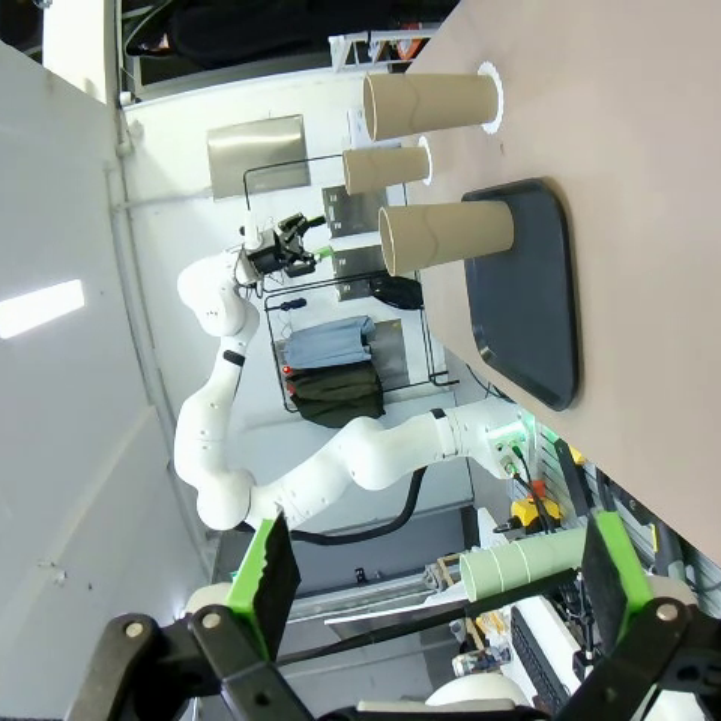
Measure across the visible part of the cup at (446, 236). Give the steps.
Actual size ≈ 6.8 cm
Edges: (444, 205), (449, 260)
Size in the image = √((449 - 444)² + (260 - 205)²) = 55 px
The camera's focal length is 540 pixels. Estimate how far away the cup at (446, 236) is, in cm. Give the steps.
Depth = focal length × actual size / size in the image = 540 × 6.8 / 55 = 66.8 cm
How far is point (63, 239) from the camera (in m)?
2.597
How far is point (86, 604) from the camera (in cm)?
237.7
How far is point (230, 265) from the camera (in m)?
1.038
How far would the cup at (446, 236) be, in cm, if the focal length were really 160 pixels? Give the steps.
Depth = focal length × actual size / size in the image = 160 × 6.8 / 55 = 19.8 cm
